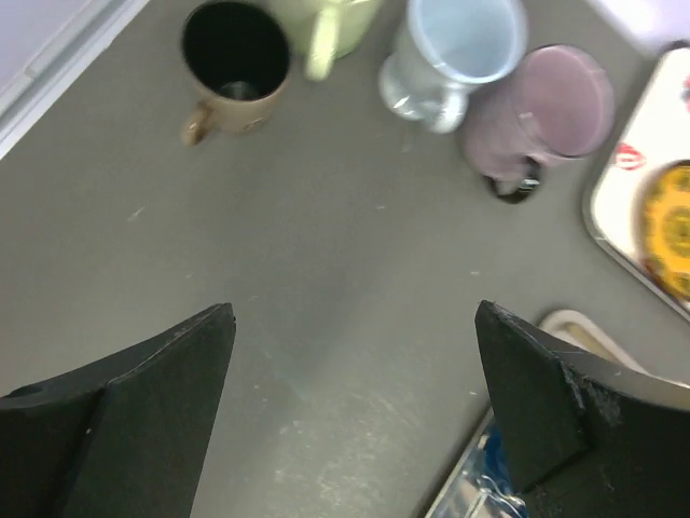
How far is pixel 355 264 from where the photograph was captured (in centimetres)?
35.2

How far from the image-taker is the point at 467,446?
365 millimetres

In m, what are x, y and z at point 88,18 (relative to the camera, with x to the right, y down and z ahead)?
(-0.198, -0.182, 0.315)

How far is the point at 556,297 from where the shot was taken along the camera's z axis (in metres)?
0.403

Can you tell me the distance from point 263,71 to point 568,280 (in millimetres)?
334

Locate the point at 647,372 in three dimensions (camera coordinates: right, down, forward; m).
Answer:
(0.302, 0.115, 0.424)

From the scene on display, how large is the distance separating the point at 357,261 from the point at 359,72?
16.6 centimetres

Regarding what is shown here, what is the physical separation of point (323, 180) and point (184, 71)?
0.137 metres

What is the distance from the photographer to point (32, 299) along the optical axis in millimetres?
289

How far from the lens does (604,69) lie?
0.444m

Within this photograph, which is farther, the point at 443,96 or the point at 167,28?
the point at 167,28

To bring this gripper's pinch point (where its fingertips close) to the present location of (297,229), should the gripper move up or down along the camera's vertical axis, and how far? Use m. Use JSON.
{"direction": "up", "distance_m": 0.044}

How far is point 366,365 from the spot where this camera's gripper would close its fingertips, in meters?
0.210

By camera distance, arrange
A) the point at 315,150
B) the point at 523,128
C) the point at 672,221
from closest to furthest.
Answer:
the point at 523,128, the point at 315,150, the point at 672,221

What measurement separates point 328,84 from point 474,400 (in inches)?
11.94

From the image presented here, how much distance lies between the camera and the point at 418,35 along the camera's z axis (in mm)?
281

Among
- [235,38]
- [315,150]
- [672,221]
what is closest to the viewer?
[235,38]

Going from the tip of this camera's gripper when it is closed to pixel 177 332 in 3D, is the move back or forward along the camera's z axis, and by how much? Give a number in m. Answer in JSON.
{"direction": "back", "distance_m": 0.037}

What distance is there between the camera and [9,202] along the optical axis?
28.9 centimetres

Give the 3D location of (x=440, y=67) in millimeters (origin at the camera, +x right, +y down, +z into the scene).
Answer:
(61, -129, 282)

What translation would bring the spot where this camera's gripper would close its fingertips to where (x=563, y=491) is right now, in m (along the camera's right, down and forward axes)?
(0.043, 0.029, -0.063)

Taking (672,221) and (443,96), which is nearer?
(443,96)

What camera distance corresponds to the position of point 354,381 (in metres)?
0.344

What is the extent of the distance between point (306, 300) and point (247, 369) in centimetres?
7.0

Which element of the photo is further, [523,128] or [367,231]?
[367,231]

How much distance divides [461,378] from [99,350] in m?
0.289

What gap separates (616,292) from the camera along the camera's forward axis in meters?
0.423
